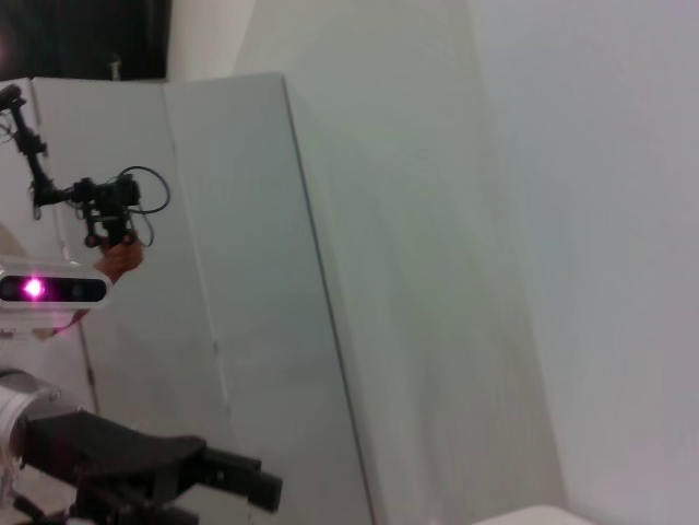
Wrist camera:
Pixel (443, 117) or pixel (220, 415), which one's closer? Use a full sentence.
Out of pixel (220, 415) and pixel (443, 117), closest to the camera is pixel (443, 117).
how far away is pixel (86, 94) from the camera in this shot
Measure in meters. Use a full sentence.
Pixel (86, 94) appears at a camera distance of 1.6 metres.
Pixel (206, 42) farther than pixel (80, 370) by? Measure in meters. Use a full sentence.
Depth-wise, pixel (206, 42) exceeds pixel (80, 370) by 0.6 metres.
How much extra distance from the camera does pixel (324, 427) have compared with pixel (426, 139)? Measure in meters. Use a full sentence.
From the camera, pixel (324, 427) is more distant than pixel (426, 139) by 0.7 metres.
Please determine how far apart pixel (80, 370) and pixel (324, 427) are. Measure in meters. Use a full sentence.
The direct distance between pixel (80, 370) and pixel (324, 427) works out to 0.6 metres.
